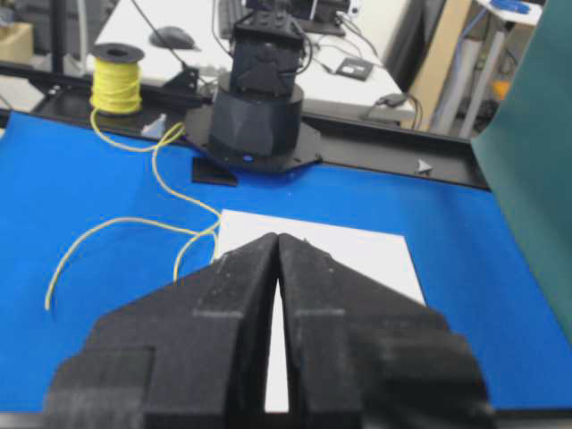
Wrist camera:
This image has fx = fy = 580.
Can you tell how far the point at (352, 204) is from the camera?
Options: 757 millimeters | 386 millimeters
757 millimeters
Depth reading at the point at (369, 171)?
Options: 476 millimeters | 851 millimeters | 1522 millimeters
851 millimeters
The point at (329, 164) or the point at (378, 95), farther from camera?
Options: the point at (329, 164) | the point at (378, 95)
the point at (378, 95)
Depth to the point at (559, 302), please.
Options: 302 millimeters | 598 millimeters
598 millimeters
